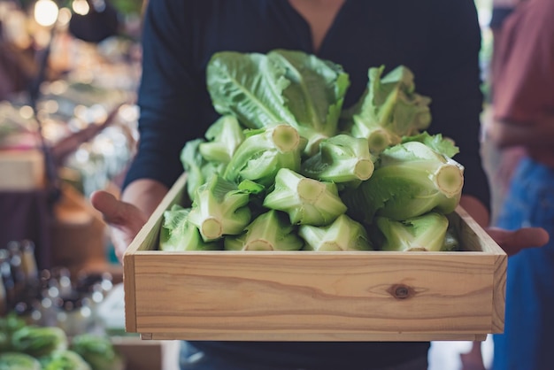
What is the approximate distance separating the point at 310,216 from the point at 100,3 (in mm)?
2494

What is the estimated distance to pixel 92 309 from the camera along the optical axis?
2.36 m

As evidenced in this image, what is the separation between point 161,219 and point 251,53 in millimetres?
514

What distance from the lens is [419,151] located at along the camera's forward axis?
3.23 ft

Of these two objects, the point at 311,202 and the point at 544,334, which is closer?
the point at 311,202

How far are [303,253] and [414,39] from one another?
752mm

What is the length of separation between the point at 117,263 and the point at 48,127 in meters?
0.82

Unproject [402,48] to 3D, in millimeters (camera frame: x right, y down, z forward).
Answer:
(273, -298, 1464)

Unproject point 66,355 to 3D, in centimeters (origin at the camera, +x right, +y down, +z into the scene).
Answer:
(-61, 49, 195)

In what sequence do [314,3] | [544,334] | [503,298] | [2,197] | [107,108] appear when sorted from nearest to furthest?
[503,298], [314,3], [544,334], [2,197], [107,108]

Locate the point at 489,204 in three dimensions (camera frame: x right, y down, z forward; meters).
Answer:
(0.47, 0.04, 1.48)

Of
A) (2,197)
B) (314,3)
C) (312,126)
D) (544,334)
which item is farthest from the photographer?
(2,197)

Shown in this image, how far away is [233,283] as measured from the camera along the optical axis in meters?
0.92

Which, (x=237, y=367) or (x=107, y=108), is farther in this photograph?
(x=107, y=108)

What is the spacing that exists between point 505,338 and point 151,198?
1.57 m

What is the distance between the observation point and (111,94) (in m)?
5.07

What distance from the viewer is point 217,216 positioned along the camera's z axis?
93 cm

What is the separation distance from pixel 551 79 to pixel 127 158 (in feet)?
8.44

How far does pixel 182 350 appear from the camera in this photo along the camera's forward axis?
148 centimetres

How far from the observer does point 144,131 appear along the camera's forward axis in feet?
5.01

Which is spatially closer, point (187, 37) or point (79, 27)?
point (187, 37)

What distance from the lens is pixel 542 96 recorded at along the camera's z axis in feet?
7.63

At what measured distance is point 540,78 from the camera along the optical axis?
227 cm
